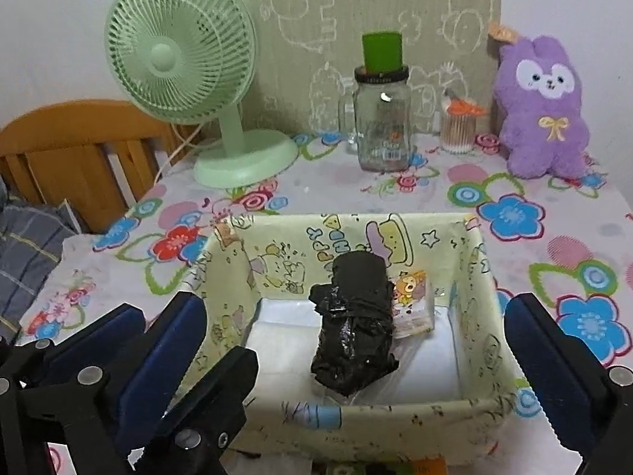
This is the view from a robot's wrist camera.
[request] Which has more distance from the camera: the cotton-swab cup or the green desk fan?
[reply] the cotton-swab cup
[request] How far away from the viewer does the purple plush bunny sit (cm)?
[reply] 44.4 cm
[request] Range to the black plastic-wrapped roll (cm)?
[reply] 21.2 cm
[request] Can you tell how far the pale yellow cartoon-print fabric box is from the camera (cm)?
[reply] 28.2 cm
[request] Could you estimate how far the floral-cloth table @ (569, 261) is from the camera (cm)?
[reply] 33.0 cm
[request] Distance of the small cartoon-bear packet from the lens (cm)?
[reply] 24.5 cm
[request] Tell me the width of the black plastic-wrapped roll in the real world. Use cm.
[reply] 4.4 cm
